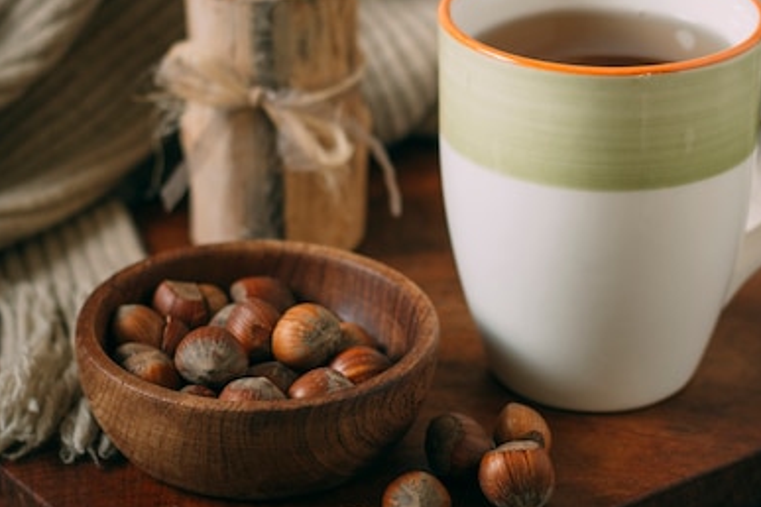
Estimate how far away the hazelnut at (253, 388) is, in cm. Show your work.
Opposite edges: (219, 394), (286, 394)
True size ≈ 2.5 cm
Size in pixels = 286 − 219 = 67 px
Focal length ≈ 1460 px
Distance = focal length × true size ÷ size in pixels = 1460 × 2.5 ÷ 67 = 54.5 cm
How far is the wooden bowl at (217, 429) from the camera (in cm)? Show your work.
Opposite edges: (76, 361), (437, 361)
True size ≈ 13.3 cm
Size in pixels = 437 − 76 = 361 px
Distance = focal length × true size ÷ size in pixels = 1460 × 13.3 ÷ 361 = 53.8 cm
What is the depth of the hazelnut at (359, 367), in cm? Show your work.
Opposite edges: (329, 366), (390, 366)
True size ≈ 2.4 cm
Size in pixels = 390 − 329 = 61 px
Distance = focal length × true size ÷ size in pixels = 1460 × 2.4 ÷ 61 = 57.4 cm
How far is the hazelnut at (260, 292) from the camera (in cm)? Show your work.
Opposite edges: (230, 285), (296, 301)
True size ≈ 2.8 cm
Size in pixels = √((296 − 230)² + (301 − 285)²) = 68 px
Distance = focal length × true size ÷ size in pixels = 1460 × 2.8 ÷ 68 = 60.1 cm
